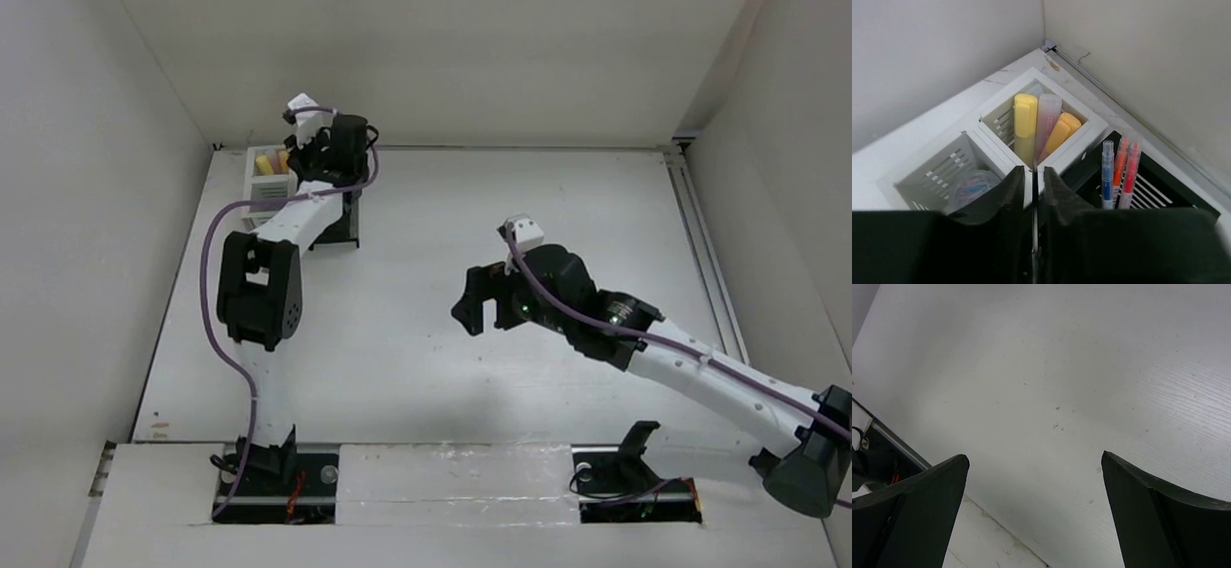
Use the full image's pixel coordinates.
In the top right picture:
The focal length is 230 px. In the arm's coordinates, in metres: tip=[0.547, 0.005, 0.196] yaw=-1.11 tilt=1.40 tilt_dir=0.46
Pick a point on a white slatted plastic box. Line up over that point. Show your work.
White slatted plastic box: pixel (1074, 100)
Spot straight below the gripper: (1038, 223)
Gap right in the image ≈ 0.037 m
Gap up in the image ≈ 0.094 m
Image right, in the arm's axes = (cos(yaw), sin(yaw)) = (cos(-1.11), sin(-1.11)) = (0.445, -0.896)
Image up, in the arm's axes = (-sin(yaw), cos(yaw)) = (0.896, 0.445)
Move = gap right · image right + gap up · image up = 0.037 · (0.445, -0.896) + 0.094 · (0.896, 0.445) = (0.101, 0.009) m
Target = tip + move = (0.547, 0.005) + (0.101, 0.009) = (0.648, 0.014) m
Distance to move = √(0.101² + 0.009²) = 0.101 m
Lined up to begin with (within 0.02 m)? 0.101 ≥ 0.02, so no
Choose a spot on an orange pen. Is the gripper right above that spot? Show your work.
Orange pen: pixel (1120, 163)
Spot straight below the gripper: (1038, 223)
Gap right in the image ≈ 0.071 m
Gap up in the image ≈ 0.025 m
Image right, in the arm's axes = (cos(yaw), sin(yaw)) = (cos(-1.11), sin(-1.11)) = (0.445, -0.896)
Image up, in the arm's axes = (-sin(yaw), cos(yaw)) = (0.896, 0.445)
Move = gap right · image right + gap up · image up = 0.071 · (0.445, -0.896) + 0.025 · (0.896, 0.445) = (0.054, -0.052) m
Target = tip + move = (0.547, 0.005) + (0.054, -0.052) = (0.601, -0.047) m
Distance to move = √(0.054² + (-0.052)²) = 0.075 m
Lined up (within 0.02 m)? 0.075 ≥ 0.02, so no
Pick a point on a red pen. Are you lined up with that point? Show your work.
Red pen: pixel (1131, 168)
Spot straight below the gripper: (1038, 223)
Gap right in the image ≈ 0.081 m
Gap up in the image ≈ 0.019 m
Image right, in the arm's axes = (cos(yaw), sin(yaw)) = (cos(-1.11), sin(-1.11)) = (0.445, -0.896)
Image up, in the arm's axes = (-sin(yaw), cos(yaw)) = (0.896, 0.445)
Move = gap right · image right + gap up · image up = 0.081 · (0.445, -0.896) + 0.019 · (0.896, 0.445) = (0.053, -0.064) m
Target = tip + move = (0.547, 0.005) + (0.053, -0.064) = (0.600, -0.059) m
Distance to move = √(0.053² + (-0.064)²) = 0.083 m
Lined up (within 0.02 m)? 0.083 ≥ 0.02, so no
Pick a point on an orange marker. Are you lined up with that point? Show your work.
Orange marker: pixel (1059, 133)
Spot straight below the gripper: (1038, 223)
Gap right in the image ≈ 0.021 m
Gap up in the image ≈ 0.061 m
Image right, in the arm's axes = (cos(yaw), sin(yaw)) = (cos(-1.11), sin(-1.11)) = (0.445, -0.896)
Image up, in the arm's axes = (-sin(yaw), cos(yaw)) = (0.896, 0.445)
Move = gap right · image right + gap up · image up = 0.021 · (0.445, -0.896) + 0.061 · (0.896, 0.445) = (0.064, 0.008) m
Target = tip + move = (0.547, 0.005) + (0.064, 0.008) = (0.611, 0.013) m
Distance to move = √(0.064² + 0.008²) = 0.064 m
Lined up (within 0.02 m)? 0.064 ≥ 0.02, so no
